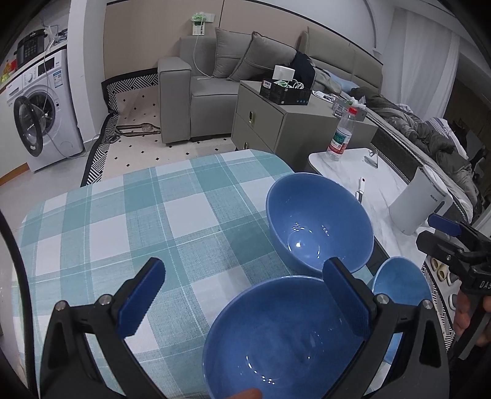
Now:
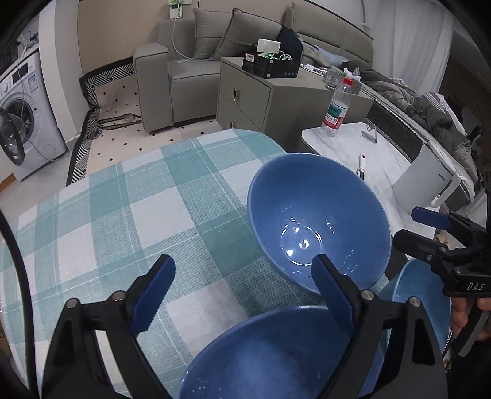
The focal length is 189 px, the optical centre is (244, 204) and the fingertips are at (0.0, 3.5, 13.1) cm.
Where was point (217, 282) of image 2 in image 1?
[235, 268]
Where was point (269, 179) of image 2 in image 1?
[282, 190]
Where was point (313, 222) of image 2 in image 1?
[314, 228]
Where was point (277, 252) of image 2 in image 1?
[286, 248]
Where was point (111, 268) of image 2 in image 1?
[144, 252]
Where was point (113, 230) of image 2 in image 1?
[147, 221]
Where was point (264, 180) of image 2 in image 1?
[278, 190]
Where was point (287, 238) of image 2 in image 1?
[293, 238]
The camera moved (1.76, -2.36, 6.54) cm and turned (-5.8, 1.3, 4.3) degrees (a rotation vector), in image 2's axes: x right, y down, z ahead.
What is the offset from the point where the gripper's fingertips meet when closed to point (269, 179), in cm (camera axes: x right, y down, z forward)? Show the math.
In image 1: (282, 190)
Lens distortion: small
With the camera's turn undone = (282, 190) rotated by (5.8, -1.3, -4.3) degrees = (276, 168)
Shift in y = 168 - 179 = -11 px
Pixels from centre = 168 - 204 = -36 px
Depth = (focal length * move down - pixels from centre * move ahead) / shift = (189 * (-2.36) - (-36) * 6.54) / (-11) = (-446.04 - (-235.44)) / (-11) = -210.6 / (-11) = 19.1 cm
Right of the camera = (x - centre x) * depth / focal length = (269 - 244) * 19.1 / 189 = 2.5 cm
Down from the camera = (y - centre y) * depth / focal length = (179 - 204) * 19.1 / 189 = -2.5 cm
Offset = (right, down, depth) - fingertips = (2.5, -2.5, 19.1) - (0.0, 3.5, 13.1) = (2.5, -6.0, 6.0) cm
Between the fingers? no
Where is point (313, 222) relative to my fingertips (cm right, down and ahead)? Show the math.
In image 1: (314, 228)
Lens distortion: small
With the camera's turn undone = (314, 228) rotated by (5.8, -1.3, -4.3) degrees = (310, 204)
Shift in y = 204 - 222 = -18 px
Pixels from centre = 204 - 204 = 0 px
Depth = (focal length * move down - pixels from centre * move ahead) / shift = (189 * (-2.36) - 0 * 6.54) / (-18) = (-446.04 - 0) / (-18) = -446.04 / (-18) = 24.8 cm
Right of the camera: about 9.6 cm
Down from the camera: about 2.5 cm
Offset = (right, down, depth) - fingertips = (9.6, 2.5, 24.8) - (0.0, 3.5, 13.1) = (9.6, -1.0, 11.7) cm
Between the fingers? no
